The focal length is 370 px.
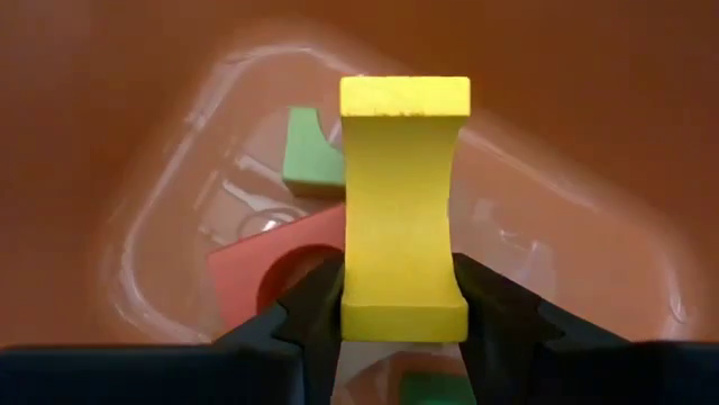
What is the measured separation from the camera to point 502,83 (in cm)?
13.8

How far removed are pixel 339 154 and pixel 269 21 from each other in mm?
69

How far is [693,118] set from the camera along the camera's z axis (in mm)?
110

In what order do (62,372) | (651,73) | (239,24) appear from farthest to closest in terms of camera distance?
1. (239,24)
2. (651,73)
3. (62,372)

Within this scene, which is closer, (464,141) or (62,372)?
(62,372)

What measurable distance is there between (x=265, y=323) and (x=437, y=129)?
0.190 ft

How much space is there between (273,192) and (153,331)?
72 millimetres

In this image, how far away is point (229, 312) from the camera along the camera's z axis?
0.123 meters

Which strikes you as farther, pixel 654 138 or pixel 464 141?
pixel 464 141

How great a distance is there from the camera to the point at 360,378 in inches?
5.76

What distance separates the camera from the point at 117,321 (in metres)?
0.140

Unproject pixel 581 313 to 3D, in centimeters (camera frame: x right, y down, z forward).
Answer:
(9.6, 4.7, 15.7)

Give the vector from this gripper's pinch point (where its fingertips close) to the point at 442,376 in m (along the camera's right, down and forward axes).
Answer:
(0.022, 0.050, 0.035)

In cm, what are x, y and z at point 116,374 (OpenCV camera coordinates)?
(-2.5, 1.7, 3.7)

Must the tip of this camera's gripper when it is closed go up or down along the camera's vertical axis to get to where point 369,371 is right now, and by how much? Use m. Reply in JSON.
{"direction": "down", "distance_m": 0.049}

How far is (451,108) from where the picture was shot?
0.275 feet

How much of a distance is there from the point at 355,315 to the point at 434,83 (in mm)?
57

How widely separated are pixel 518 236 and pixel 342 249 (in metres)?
0.083

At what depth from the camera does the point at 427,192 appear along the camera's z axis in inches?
3.86

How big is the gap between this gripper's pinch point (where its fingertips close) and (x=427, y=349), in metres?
0.060

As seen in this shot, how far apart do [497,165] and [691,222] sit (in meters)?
0.080

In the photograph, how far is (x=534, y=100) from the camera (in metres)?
0.137

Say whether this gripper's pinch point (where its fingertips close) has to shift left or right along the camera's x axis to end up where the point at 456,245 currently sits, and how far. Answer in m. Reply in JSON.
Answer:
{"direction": "right", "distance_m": 0.031}

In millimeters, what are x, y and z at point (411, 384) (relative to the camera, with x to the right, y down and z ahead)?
(20, 70, 142)

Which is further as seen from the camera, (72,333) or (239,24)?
(239,24)

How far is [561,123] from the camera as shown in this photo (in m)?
0.141

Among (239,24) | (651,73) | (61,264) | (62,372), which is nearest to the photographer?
(62,372)
